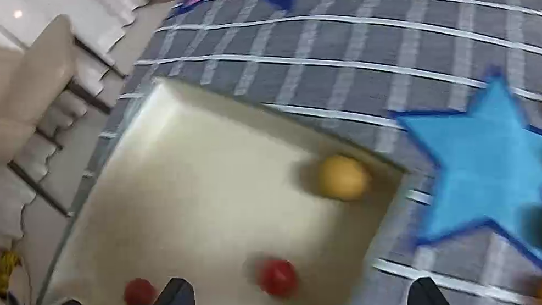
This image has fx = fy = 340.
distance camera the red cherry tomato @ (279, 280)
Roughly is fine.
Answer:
18 centimetres
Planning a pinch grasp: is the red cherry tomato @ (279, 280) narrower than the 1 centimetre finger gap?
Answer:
no
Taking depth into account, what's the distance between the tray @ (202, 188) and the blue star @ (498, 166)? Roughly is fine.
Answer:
19 centimetres
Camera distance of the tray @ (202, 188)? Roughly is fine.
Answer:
23 centimetres
